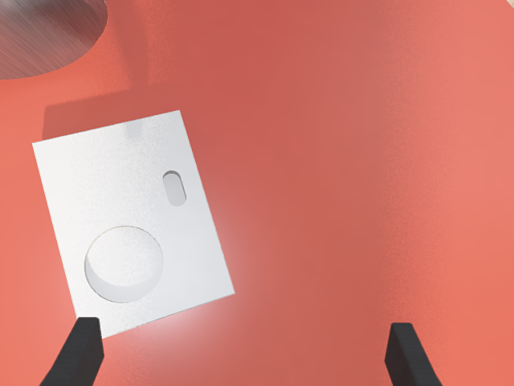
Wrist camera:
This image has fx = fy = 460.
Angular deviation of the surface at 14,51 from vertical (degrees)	0
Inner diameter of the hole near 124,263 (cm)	3.0
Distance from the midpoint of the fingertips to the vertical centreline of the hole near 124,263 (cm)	4.2
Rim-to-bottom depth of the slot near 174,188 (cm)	0.5
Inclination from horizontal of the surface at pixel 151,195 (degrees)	0
